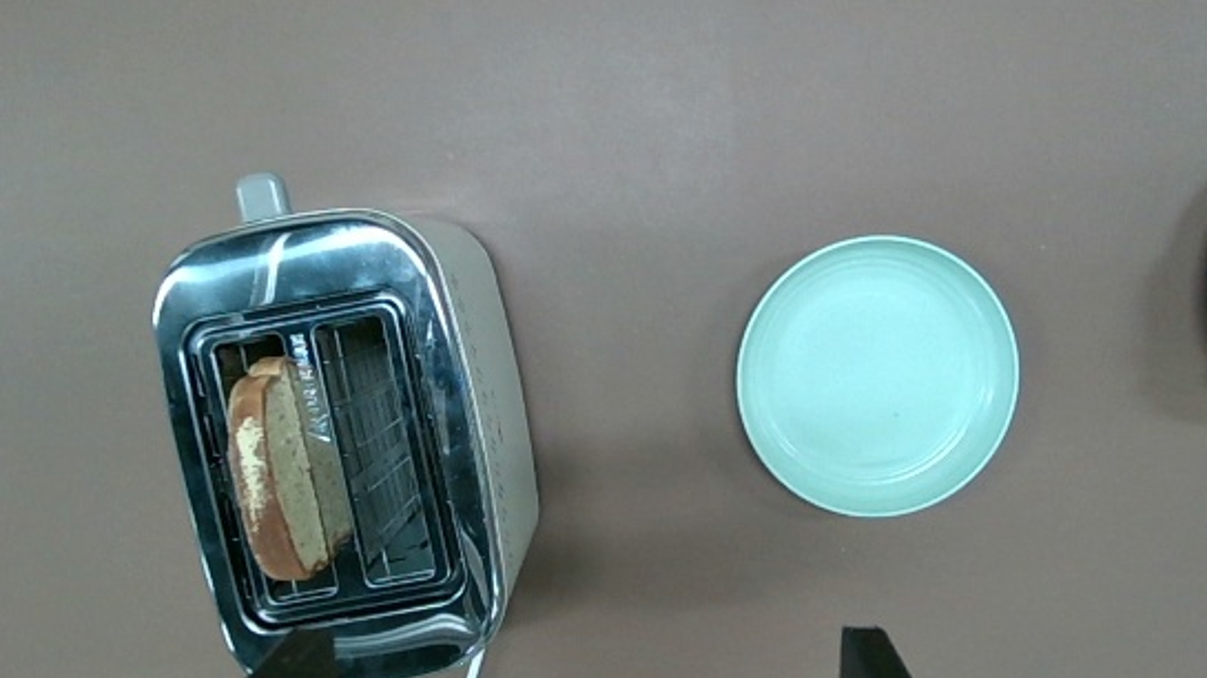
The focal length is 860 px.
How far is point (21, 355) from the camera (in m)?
0.611
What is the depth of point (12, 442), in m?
0.616
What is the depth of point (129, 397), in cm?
61.5
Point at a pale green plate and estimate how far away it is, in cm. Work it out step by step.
Pixel: (875, 366)
Endpoints: (738, 376), (1017, 376)
Size in pixels = 1017 − 738 = 279 px
True size ≈ 19.7 cm
Distance = focal length × true size / size in pixels = 860 × 19.7 / 279 = 60.7 cm
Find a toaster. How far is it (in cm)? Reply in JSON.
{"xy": [384, 311], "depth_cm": 43.0}
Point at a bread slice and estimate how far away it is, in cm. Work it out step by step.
Pixel: (291, 488)
Endpoints: (259, 363), (312, 575)
Size in pixels = √((312 − 259)² + (575 − 363)²) = 219 px
True size ≈ 10.6 cm
Distance = focal length × true size / size in pixels = 860 × 10.6 / 219 = 41.6 cm
